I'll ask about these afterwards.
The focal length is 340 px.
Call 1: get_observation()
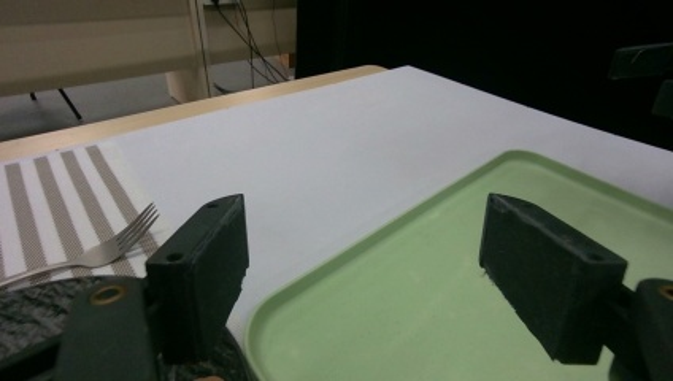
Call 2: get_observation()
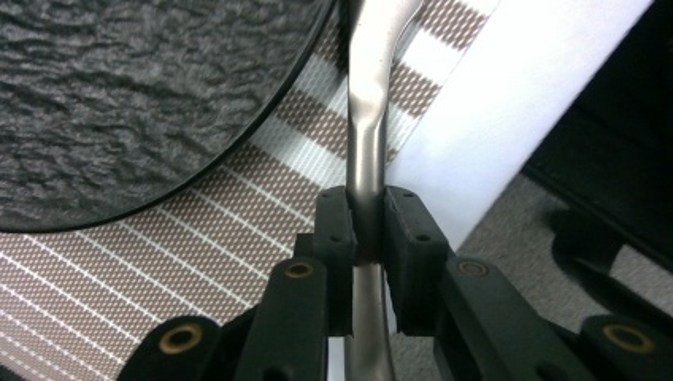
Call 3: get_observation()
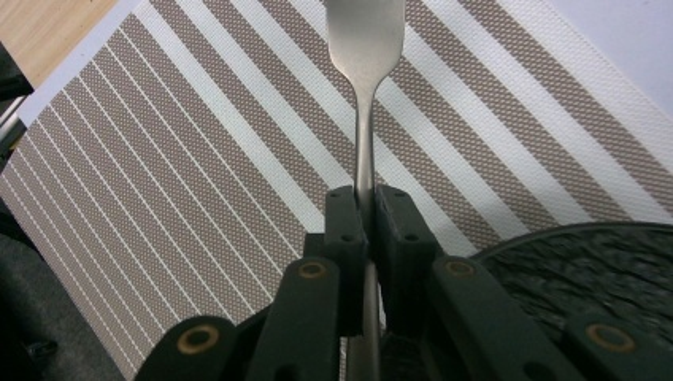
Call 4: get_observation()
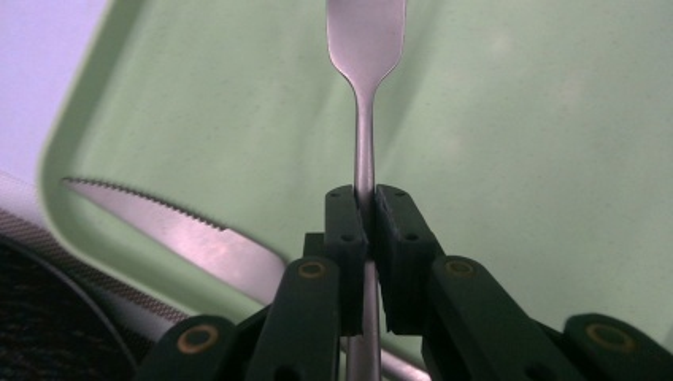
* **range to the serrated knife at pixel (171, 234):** 14.1 centimeters
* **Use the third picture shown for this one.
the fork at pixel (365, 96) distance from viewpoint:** 10.5 centimeters
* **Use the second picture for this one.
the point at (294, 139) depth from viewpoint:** 10.8 centimeters
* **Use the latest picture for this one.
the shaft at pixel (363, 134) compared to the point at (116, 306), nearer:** the shaft at pixel (363, 134)
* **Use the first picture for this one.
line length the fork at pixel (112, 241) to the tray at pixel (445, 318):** 25.1 centimeters
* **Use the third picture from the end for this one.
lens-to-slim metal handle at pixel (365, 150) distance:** 8.5 centimeters
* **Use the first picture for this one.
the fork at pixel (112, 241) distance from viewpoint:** 26.3 centimeters
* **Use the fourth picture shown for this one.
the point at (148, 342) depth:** 14.5 centimeters
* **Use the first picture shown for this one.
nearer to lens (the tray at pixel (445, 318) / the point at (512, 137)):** the tray at pixel (445, 318)
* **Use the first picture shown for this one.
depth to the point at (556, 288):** 7.1 centimeters
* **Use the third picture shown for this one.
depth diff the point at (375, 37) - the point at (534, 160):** -4.9 centimeters
